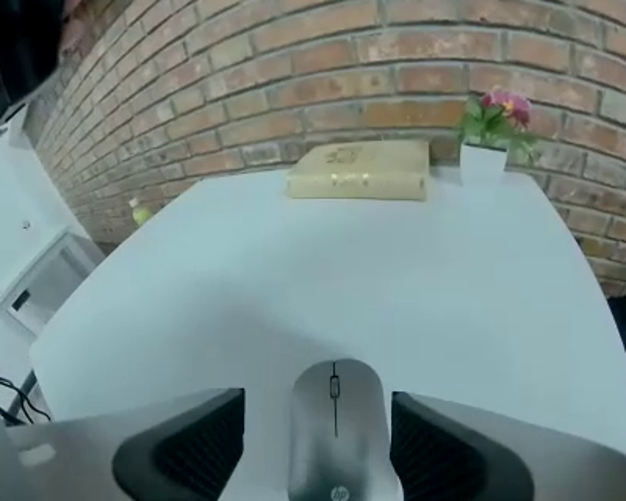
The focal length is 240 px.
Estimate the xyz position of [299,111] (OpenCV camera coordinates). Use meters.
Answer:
(-0.028, -0.283, 0.457)

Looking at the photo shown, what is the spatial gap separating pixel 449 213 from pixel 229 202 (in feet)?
1.298

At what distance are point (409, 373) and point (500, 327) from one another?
9.1cm

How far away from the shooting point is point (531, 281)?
18.6 cm

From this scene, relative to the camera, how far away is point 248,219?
1.283 ft

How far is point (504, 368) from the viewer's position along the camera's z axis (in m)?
0.136

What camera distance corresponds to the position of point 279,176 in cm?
52.2

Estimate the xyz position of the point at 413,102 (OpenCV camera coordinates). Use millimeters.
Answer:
(173, -263, 368)

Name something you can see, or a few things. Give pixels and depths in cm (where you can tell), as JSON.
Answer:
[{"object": "smooth silver oval computer mouse", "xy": [337, 437]}, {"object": "white table", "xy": [337, 255], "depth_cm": 27.3}]

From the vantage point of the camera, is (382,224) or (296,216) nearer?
(382,224)

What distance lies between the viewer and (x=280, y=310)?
228 mm

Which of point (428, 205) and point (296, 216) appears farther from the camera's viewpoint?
point (296, 216)

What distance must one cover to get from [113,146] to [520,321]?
3.866 feet

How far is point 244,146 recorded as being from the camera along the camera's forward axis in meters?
0.553

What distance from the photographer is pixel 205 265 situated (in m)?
0.318

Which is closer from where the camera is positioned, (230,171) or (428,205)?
(428,205)

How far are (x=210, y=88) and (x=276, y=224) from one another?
0.402 m

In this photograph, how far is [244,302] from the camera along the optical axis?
0.247m
